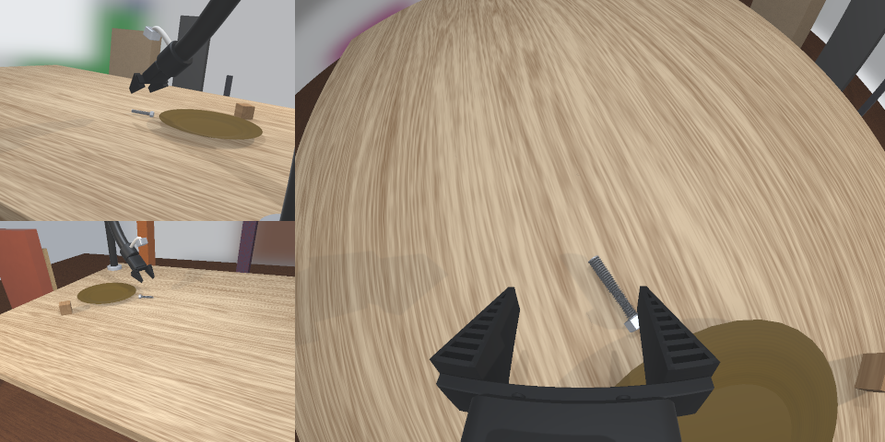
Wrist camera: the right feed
Q: What's the along-axis gap between the gripper tips and the bolt, in cm?
A: 4.8 cm.
Q: Which direction, left or right, aligns the end effector with the bolt?
A: Right.
